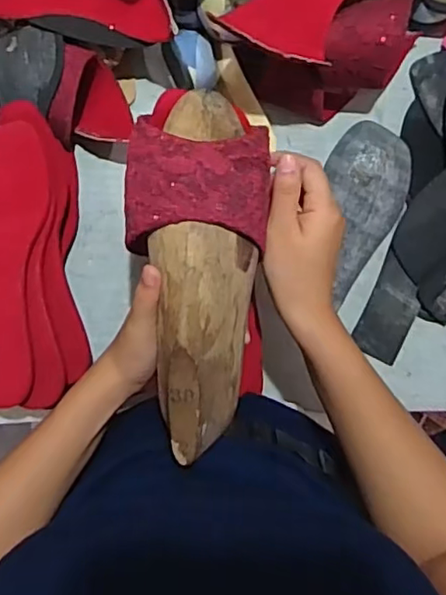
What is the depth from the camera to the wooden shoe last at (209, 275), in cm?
39.2
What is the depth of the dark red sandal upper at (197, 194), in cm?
40.0
